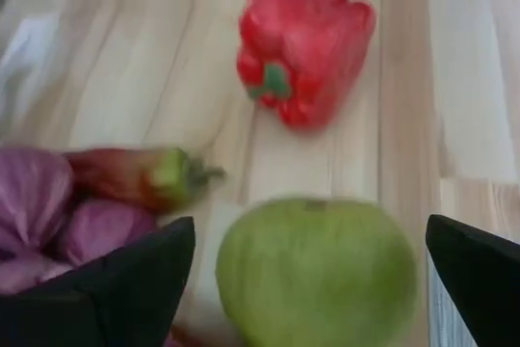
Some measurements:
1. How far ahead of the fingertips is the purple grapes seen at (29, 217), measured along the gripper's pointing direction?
2.2 centimetres.
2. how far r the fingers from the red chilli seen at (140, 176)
11.0 centimetres.
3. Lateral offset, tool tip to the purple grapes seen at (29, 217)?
11.9 centimetres left.
